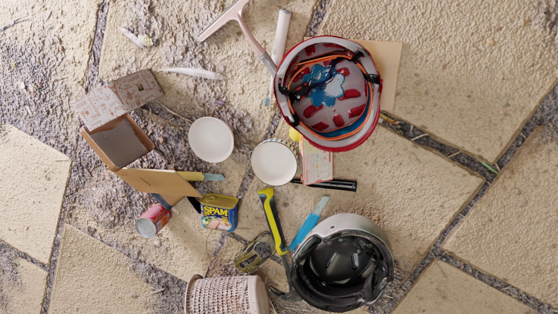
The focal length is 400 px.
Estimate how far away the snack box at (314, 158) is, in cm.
94.6
